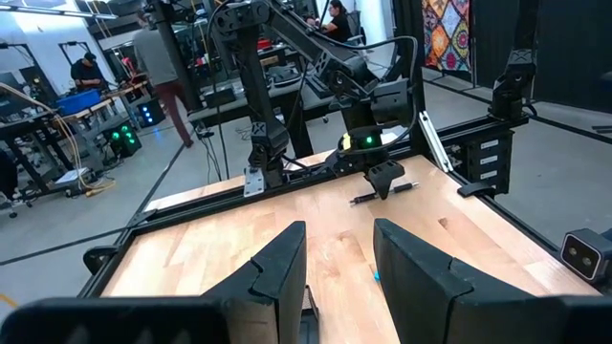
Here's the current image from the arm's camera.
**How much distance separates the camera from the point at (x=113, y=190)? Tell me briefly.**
3388mm, roughly.

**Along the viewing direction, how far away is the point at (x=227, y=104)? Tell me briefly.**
I'd estimate 1138mm.

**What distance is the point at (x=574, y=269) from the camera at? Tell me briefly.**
373mm or so.

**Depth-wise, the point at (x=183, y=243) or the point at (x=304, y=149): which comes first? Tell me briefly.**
The point at (x=183, y=243) is the nearer one.

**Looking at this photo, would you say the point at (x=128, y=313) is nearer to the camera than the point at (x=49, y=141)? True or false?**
True

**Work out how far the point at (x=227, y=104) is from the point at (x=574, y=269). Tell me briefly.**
Straight line: 1055mm.

